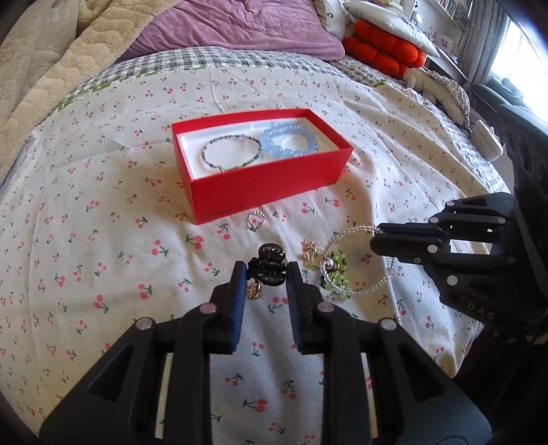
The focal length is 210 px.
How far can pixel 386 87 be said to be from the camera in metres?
0.436

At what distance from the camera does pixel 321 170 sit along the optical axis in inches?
8.51

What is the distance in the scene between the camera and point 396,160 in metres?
0.321

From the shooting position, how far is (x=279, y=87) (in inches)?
14.66

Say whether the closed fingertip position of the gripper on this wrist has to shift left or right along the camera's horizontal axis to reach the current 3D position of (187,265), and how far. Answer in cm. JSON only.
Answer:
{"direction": "left", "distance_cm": 6.5}

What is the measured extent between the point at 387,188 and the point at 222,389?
12.03 inches

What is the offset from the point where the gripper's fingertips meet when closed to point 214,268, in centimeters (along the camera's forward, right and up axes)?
(3.9, -4.2, -0.9)

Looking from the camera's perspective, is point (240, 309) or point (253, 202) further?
point (253, 202)

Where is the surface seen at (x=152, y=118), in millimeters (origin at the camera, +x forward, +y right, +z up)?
(247, -161, 139)

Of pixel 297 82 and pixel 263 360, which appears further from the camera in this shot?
pixel 297 82

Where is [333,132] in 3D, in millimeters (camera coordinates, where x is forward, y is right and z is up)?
(231, 82, 101)

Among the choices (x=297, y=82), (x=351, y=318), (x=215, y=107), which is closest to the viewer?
(x=351, y=318)

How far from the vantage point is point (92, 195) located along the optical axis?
0.576 feet

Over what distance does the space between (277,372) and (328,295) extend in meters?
0.081

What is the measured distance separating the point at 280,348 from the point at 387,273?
120mm

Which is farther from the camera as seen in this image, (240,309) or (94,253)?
(94,253)

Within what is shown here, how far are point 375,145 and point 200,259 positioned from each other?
343 mm

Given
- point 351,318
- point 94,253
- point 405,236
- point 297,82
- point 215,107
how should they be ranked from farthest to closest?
1. point 297,82
2. point 215,107
3. point 94,253
4. point 405,236
5. point 351,318

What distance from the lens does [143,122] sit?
241 mm

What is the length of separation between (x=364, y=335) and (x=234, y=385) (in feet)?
0.361

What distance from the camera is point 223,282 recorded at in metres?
0.165

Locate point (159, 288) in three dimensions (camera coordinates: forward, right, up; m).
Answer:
(0.147, -0.084, -0.058)

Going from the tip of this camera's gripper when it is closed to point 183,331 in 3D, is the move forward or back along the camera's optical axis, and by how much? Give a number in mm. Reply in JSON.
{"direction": "back", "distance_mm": 67}

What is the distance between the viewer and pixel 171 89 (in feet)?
0.982

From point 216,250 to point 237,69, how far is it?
1.164ft

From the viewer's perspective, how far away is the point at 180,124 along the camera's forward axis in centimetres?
18.9

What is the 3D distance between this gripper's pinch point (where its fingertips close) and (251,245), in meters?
0.059
